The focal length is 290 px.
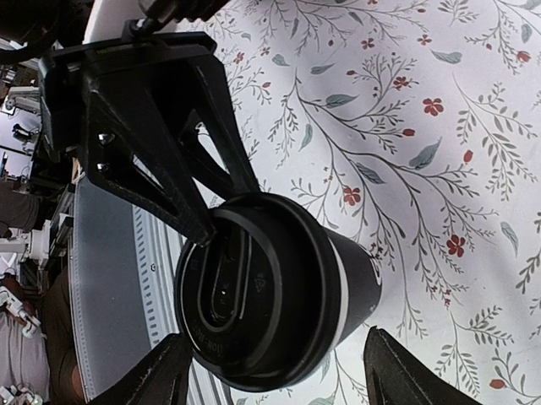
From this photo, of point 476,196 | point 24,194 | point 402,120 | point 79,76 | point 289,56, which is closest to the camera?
point 79,76

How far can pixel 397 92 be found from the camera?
0.682 feet

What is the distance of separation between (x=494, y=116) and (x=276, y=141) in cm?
19.4

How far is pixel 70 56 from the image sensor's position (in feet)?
0.301

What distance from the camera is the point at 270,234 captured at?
10.0 cm

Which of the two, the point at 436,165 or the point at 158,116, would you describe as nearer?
the point at 158,116

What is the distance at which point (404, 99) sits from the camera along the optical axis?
203 mm

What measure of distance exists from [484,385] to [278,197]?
0.606ft

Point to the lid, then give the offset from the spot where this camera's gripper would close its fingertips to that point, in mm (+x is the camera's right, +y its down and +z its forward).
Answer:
(254, 295), offset (-8, -18, 8)

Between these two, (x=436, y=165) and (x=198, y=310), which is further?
(x=436, y=165)

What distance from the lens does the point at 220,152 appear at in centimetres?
14.2

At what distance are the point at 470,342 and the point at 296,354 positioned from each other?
0.136 metres

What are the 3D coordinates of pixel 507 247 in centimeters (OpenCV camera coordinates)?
(15.1, 3.0, 14.0)

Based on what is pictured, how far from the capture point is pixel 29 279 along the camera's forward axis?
2.236 metres

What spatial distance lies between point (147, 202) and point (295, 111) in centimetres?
18.6

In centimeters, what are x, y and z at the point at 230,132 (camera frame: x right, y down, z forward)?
(-2.0, -3.2, 13.5)

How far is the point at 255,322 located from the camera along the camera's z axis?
0.319 feet

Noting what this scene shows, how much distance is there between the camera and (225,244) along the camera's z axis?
0.120 metres
